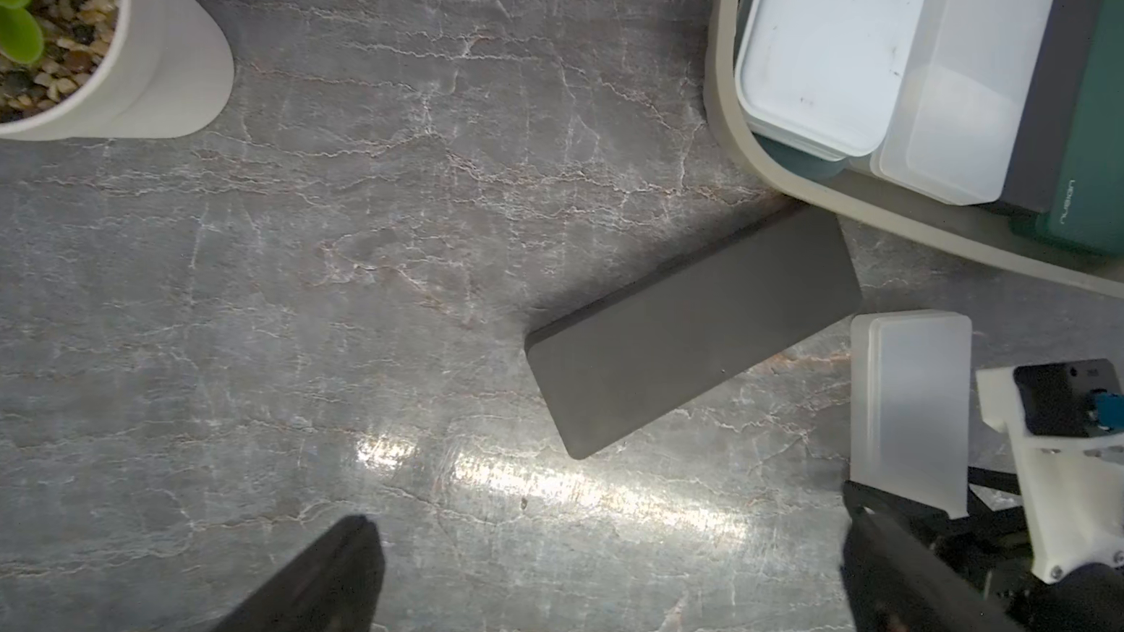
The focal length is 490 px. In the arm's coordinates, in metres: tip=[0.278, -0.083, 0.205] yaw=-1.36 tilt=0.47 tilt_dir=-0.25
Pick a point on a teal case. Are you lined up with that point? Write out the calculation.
Teal case: at (1091, 221)
Where the gripper would land: (532, 349)
Gap right in the picture ~ 0.362 m
Gap up in the picture ~ 0.064 m
Picture right, in the arm's axes = (cos(yaw), sin(yaw)) = (cos(-1.36), sin(-1.36)) = (0.209, -0.978)
Picture up, in the arm's axes = (-sin(yaw), cos(yaw)) = (0.978, 0.209)
Move = gap right * picture right + gap up * picture up = 0.362 * (0.209, -0.978) + 0.064 * (0.978, 0.209) = (0.138, -0.341) m
New position = tip + move = (0.278, -0.083) + (0.138, -0.341) = (0.416, -0.424) m
Distance to move = sqrt(0.138**2 + (-0.341)**2) = 0.368 m
Lined up (within 0.02 m)? 0.368 >= 0.02, so no
